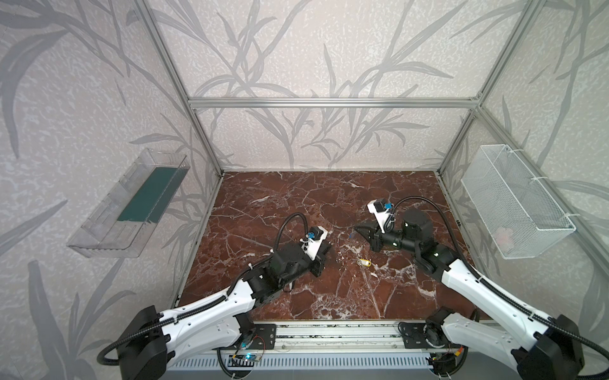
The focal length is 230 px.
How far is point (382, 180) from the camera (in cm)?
120.0
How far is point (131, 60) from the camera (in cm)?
70.4
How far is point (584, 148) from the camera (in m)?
0.61
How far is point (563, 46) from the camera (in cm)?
65.9
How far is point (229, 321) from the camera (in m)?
0.62
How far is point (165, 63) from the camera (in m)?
0.82
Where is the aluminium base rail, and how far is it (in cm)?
(375, 335), 77.0 cm
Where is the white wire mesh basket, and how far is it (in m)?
(527, 227), 0.621 m
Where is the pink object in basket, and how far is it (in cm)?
(503, 235), 75.8 cm
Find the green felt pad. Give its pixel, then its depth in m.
(152, 198), 0.645 m
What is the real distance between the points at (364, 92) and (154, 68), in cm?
76.7
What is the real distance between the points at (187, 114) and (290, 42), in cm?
51.6
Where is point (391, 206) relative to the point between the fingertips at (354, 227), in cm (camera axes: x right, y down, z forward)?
8.5, -7.3, -10.6
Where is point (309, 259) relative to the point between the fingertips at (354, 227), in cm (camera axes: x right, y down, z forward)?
-14.1, 7.9, -8.2
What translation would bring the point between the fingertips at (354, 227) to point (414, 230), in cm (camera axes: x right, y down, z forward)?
12.6, -1.7, -16.0
